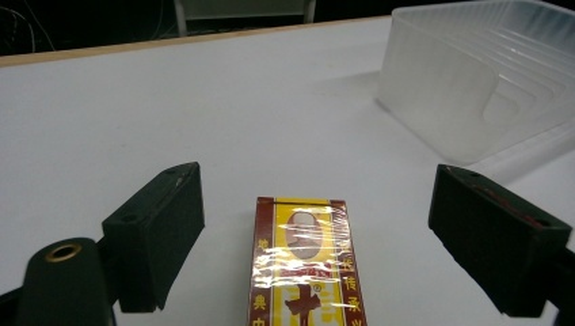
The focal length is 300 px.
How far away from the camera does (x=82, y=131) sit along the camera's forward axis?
26.1 cm

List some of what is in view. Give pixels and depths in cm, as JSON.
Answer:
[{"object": "box", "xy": [308, 266], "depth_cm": 16.4}]

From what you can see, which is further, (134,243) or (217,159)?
(217,159)

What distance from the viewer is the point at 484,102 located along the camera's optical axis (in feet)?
0.723

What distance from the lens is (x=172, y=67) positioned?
352 mm

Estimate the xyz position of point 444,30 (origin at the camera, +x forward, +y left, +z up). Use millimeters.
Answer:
(327, -175, 148)

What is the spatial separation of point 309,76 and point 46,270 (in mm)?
340

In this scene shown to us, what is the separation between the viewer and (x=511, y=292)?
6.8cm

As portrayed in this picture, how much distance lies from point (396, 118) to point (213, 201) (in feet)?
0.692

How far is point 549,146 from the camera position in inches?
12.02

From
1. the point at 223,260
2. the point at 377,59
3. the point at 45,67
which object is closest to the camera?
the point at 223,260

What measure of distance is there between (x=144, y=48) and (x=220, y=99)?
157 millimetres

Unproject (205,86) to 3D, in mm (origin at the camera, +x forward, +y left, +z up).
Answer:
(328, 92, 86)

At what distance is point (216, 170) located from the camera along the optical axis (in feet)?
0.794

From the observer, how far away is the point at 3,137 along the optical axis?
24.8 centimetres

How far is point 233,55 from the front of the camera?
1.270ft

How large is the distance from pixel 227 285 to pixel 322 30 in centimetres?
42.3

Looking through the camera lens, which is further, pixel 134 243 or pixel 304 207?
pixel 304 207
